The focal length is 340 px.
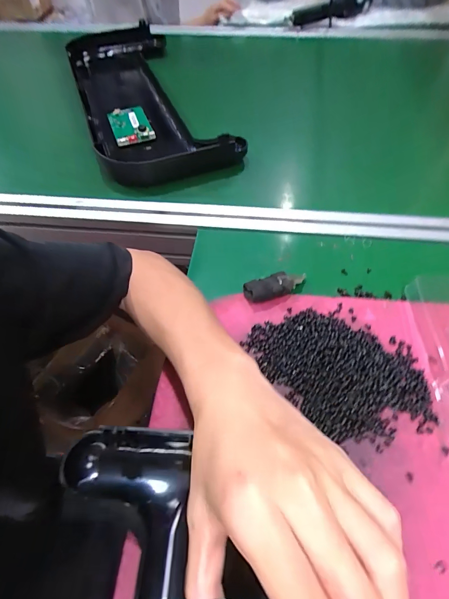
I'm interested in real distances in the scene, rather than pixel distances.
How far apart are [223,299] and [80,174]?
90.8 centimetres

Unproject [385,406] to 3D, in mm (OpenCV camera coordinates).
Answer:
(136, 90, 290)

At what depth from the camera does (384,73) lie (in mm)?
828

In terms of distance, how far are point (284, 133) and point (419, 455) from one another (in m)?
1.045

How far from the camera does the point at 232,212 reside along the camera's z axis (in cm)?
44.9

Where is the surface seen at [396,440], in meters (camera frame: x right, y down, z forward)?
(0.140, 0.114, 0.278)

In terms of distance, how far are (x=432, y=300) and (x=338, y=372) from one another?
13.9cm

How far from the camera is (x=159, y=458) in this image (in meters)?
0.261

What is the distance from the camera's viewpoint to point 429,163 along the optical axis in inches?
42.88

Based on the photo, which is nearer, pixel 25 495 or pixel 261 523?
pixel 261 523

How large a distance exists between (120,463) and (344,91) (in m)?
1.032

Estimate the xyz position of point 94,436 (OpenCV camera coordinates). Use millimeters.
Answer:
(-101, 106, 267)

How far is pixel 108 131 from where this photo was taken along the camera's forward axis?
0.576 meters

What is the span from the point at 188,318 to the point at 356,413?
160 mm

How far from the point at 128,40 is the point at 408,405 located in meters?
0.909

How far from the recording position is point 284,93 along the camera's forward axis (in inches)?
35.62

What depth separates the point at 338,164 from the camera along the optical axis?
120.4 centimetres

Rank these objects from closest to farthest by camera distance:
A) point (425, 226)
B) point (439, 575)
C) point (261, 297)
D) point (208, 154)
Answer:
point (439, 575)
point (261, 297)
point (425, 226)
point (208, 154)

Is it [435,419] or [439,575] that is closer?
[439,575]

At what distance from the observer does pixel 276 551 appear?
0.429ft

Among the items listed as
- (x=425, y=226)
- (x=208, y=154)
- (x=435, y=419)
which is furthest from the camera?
(x=208, y=154)

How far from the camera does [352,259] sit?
1.288 ft

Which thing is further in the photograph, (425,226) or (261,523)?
(425,226)
